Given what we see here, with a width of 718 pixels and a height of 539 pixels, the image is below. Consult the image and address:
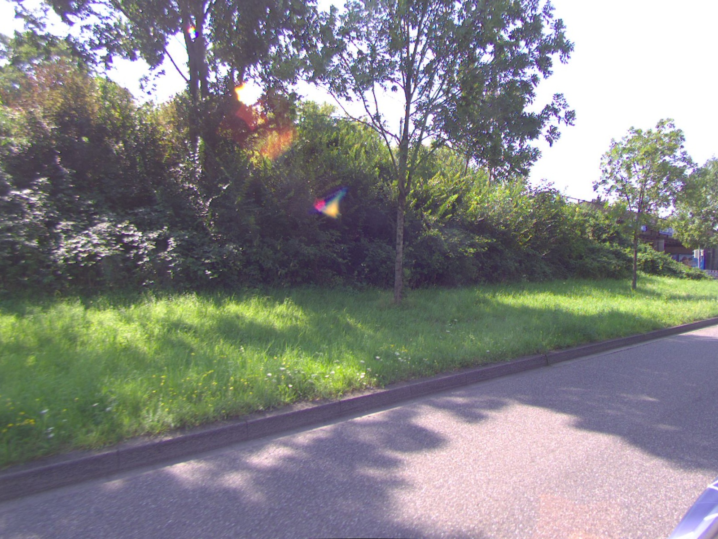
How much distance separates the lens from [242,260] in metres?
11.4

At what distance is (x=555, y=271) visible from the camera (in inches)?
819

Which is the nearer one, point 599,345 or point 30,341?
point 30,341

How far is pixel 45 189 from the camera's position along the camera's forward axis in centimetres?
1071

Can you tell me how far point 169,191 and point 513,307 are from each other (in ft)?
35.4

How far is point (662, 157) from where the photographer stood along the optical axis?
69.6 ft

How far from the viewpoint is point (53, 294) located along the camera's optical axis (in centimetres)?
875

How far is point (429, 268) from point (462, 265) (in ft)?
5.20

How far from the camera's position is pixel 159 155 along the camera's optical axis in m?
13.0

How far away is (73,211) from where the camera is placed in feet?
36.3

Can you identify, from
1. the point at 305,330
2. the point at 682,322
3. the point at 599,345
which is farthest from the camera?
the point at 682,322

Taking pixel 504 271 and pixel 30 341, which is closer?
pixel 30 341

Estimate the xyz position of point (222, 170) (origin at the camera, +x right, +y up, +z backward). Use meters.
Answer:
(-3.77, 2.64, -12.34)

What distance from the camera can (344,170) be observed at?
14879 millimetres

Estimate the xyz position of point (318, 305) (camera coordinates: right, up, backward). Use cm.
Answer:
(-87, -75, -972)

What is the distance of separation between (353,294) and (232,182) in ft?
14.4

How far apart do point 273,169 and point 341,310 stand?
641cm

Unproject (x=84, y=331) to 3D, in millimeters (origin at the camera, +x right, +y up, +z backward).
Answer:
(-3840, -834, -6310)

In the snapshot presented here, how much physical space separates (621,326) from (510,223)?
28.7ft

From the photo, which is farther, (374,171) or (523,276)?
(523,276)

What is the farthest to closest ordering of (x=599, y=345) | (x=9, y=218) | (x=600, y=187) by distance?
(x=600, y=187) > (x=9, y=218) > (x=599, y=345)

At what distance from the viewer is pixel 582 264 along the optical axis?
71.7 feet

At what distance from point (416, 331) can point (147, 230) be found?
6743 millimetres
